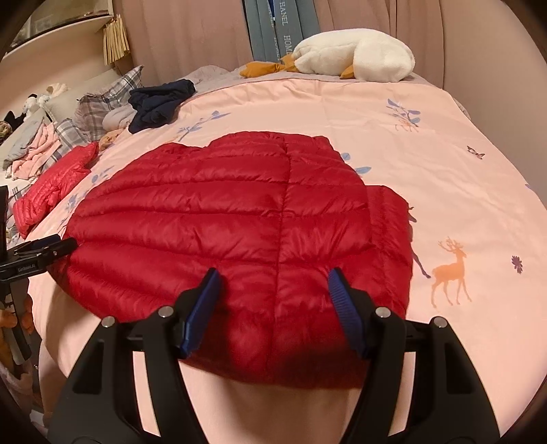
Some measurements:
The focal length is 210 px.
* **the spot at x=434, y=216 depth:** 19.8 cm
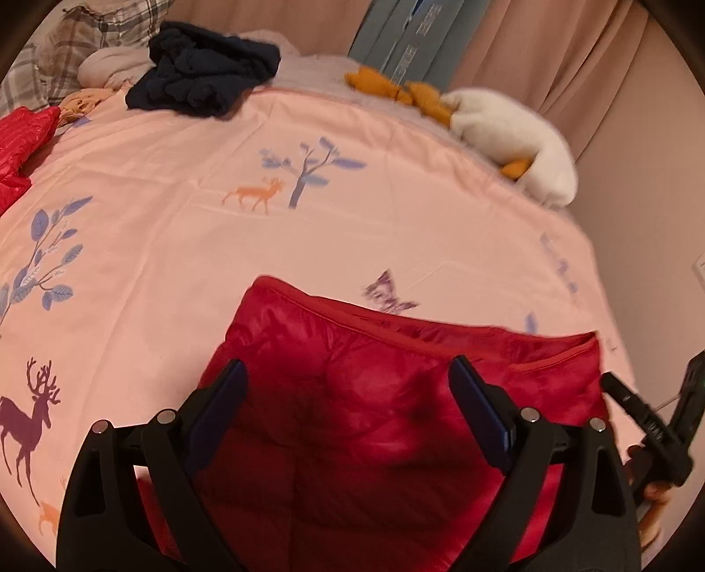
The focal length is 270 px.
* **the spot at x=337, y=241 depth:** 28.4 cm
